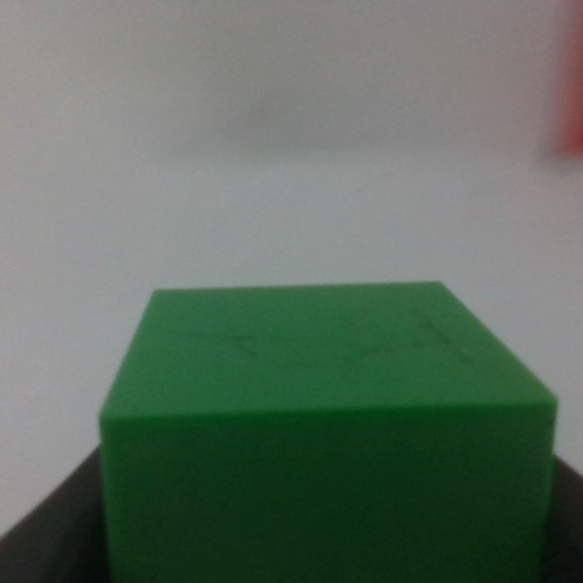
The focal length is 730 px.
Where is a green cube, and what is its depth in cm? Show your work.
Position in the image: (329, 418)
Opposite edges: (101, 433), (553, 433)
Size in pixels = 553 − 101 = 452 px
Physical size ≈ 5.9 cm
Distance from the camera = focal length × physical size / size in pixels = 730 × 5.9 / 452 = 9.5 cm
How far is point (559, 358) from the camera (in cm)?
22.6
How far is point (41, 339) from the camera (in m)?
0.203
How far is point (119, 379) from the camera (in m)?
0.100
